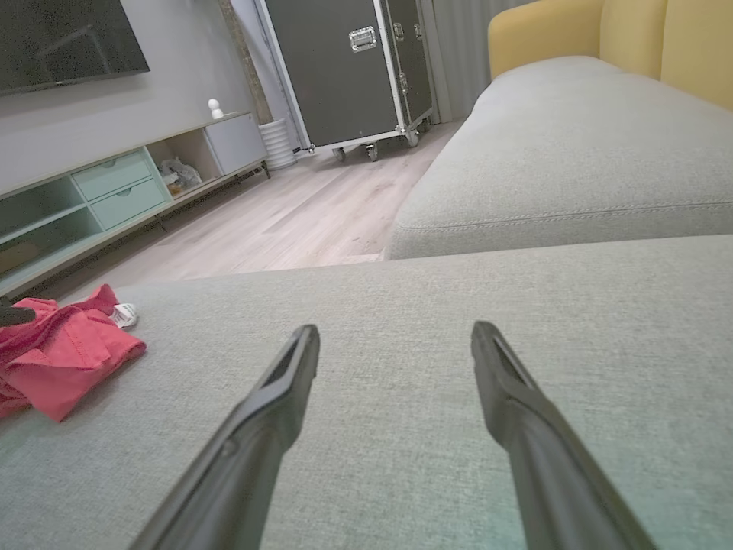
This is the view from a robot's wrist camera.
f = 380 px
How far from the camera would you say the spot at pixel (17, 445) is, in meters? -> 0.240m from the camera.
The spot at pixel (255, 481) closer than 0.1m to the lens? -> yes
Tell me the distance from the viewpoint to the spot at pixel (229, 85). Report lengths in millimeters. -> 3176mm.
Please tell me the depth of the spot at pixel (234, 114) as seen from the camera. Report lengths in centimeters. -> The camera is 274.2cm from the spot at pixel (234, 114).
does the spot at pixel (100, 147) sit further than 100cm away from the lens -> yes
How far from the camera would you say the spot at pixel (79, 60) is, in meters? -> Somewhere near 2.101m.
